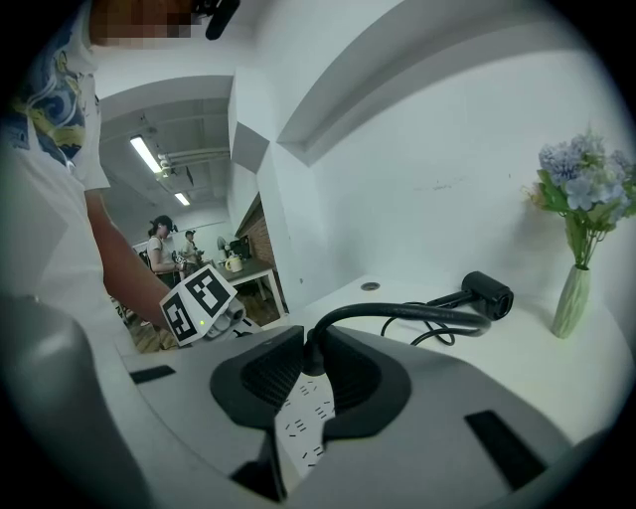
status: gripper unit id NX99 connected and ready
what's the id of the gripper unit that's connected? it's NX99
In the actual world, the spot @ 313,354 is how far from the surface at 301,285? As the crow flies, the spot @ 313,354 to the surface at 301,285 is 0.69 m.
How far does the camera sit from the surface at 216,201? From the look of it, the surface at 216,201 is 4.50 m from the camera.
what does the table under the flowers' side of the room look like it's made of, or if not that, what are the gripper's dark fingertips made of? the dark fingertips look like they're made of black rubber or plastic.
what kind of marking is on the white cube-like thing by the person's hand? black and white square marker patterns
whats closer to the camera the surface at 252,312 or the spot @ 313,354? Comparing the surface at 252,312 with the spot @ 313,354, the nearer to the camera is the spot @ 313,354.
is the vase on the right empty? no, it has flowers in it.
